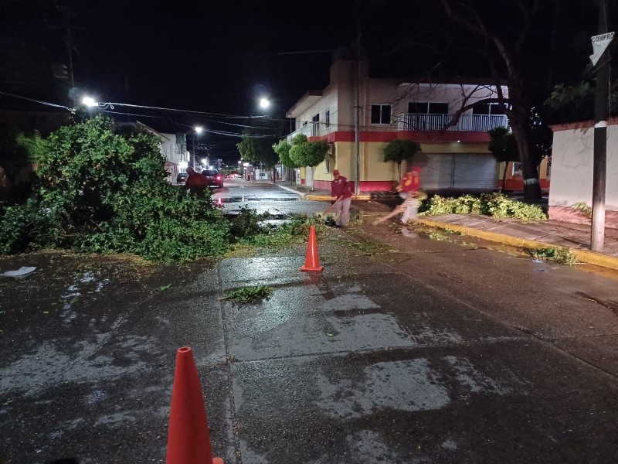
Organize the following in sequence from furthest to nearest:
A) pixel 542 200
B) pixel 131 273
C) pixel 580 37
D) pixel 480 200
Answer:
1. pixel 542 200
2. pixel 480 200
3. pixel 580 37
4. pixel 131 273

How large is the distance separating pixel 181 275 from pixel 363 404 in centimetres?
470

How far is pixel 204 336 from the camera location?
4715 mm

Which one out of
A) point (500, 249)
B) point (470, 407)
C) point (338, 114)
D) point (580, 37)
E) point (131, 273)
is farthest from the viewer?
point (338, 114)

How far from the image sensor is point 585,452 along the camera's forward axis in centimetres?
278

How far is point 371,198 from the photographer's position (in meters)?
24.9

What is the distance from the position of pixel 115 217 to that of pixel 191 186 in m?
3.25

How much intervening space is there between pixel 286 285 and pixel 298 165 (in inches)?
944

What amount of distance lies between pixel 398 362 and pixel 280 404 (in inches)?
48.6

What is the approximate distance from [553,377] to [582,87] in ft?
29.2

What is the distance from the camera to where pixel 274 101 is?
43562mm

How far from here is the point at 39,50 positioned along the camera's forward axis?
22.6 metres

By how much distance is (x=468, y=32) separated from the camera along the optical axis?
64.2 ft

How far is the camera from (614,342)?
4.46 m

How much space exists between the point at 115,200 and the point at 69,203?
0.98m

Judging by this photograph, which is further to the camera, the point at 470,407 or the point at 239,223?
the point at 239,223

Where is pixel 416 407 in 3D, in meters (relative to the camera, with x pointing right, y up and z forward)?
(0.79, -1.28, 3.33)

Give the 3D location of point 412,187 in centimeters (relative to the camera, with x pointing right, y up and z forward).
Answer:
(282, 122, 1242)

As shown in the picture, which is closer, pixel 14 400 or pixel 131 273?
pixel 14 400

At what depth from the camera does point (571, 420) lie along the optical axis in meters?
3.13

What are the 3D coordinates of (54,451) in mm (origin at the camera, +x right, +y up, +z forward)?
(-1607, -1383, 2863)

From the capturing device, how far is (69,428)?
310 centimetres
